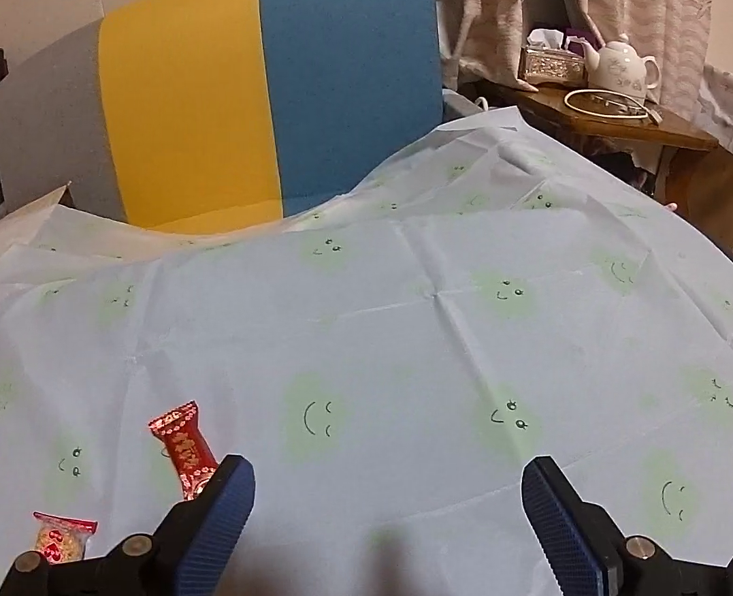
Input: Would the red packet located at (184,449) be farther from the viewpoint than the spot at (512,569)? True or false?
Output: true
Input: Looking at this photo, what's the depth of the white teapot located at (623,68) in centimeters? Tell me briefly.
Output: Somewhere near 73.2 cm.
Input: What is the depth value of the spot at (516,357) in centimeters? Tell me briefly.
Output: Its depth is about 28.3 cm.
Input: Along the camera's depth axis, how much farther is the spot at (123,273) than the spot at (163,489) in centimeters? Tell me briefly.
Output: 17.7 cm.
